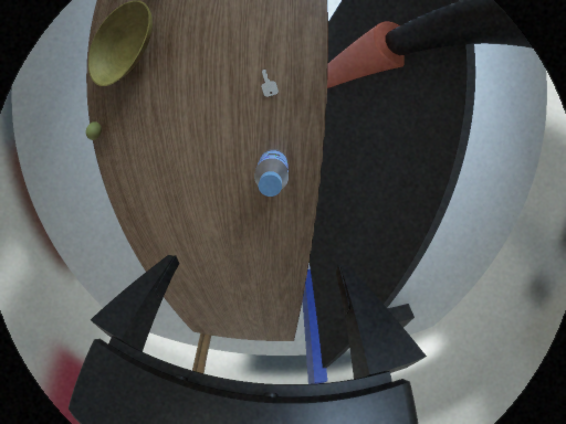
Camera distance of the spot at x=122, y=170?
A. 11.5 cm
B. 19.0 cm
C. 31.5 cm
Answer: C
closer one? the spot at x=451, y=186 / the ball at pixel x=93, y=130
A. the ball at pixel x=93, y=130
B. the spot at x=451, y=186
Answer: B
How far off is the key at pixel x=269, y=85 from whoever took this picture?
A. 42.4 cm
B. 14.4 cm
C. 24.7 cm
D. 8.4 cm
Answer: C
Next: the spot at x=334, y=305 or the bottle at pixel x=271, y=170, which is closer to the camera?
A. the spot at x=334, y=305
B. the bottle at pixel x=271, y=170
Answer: B
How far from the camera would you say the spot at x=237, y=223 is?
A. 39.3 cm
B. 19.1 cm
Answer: A
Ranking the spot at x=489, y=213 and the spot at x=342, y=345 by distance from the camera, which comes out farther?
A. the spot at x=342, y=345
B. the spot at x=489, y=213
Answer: B
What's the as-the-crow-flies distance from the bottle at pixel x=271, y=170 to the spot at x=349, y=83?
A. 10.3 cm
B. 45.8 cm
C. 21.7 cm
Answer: B
